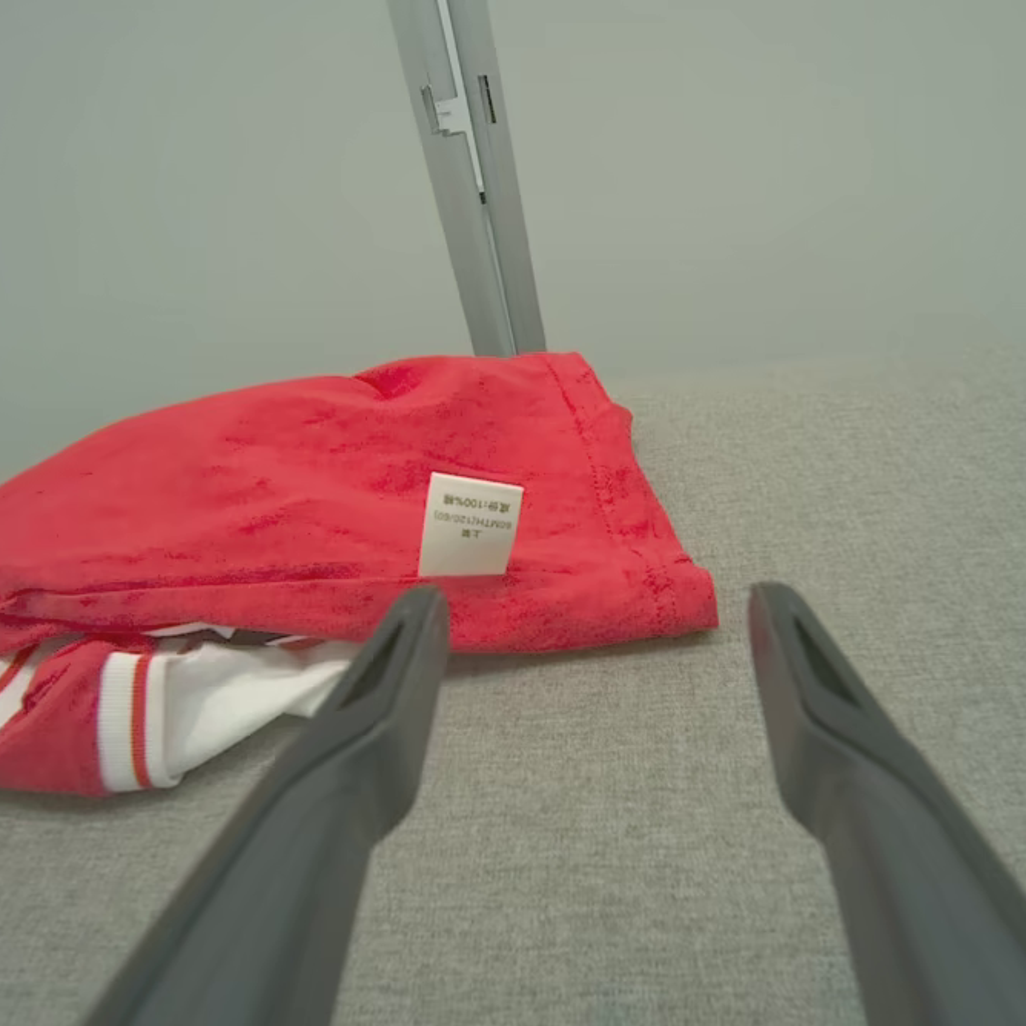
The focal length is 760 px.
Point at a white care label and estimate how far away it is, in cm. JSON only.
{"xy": [470, 507], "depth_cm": 20.8}
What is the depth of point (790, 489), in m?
0.297
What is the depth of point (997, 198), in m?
0.629
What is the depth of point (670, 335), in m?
0.728
